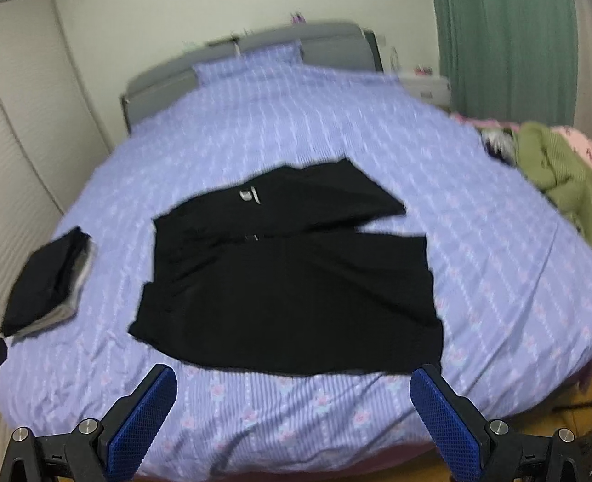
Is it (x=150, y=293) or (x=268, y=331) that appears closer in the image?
(x=268, y=331)

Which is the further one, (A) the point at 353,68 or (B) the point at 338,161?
(A) the point at 353,68

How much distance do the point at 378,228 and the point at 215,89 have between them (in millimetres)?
1413

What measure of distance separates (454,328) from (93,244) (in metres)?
0.888

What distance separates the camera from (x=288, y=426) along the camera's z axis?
12.51 inches

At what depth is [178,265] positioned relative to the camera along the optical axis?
0.525 m

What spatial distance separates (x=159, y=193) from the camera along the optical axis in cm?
78.4

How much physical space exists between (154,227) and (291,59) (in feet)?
4.917

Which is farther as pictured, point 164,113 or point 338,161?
point 164,113

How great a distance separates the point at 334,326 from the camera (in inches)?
15.59

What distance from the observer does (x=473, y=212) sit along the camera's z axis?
1.709ft

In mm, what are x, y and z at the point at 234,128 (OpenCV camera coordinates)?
(-237, -444, 1033)

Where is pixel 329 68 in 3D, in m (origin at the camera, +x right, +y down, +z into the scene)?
(0.223, -1.161, 1.641)

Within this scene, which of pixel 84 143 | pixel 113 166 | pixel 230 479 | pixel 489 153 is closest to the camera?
pixel 230 479

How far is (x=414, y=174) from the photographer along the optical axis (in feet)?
2.104

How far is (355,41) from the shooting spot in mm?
1608

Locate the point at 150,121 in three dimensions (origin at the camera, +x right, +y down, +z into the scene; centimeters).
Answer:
(-94.2, -82.3, 158.7)

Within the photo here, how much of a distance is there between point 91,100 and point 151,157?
167.9cm

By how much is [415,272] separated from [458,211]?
21.6cm

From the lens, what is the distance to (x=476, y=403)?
0.960 feet

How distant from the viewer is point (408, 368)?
33.2cm

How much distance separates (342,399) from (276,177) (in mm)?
519

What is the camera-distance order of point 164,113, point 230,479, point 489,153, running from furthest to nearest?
point 164,113 → point 489,153 → point 230,479
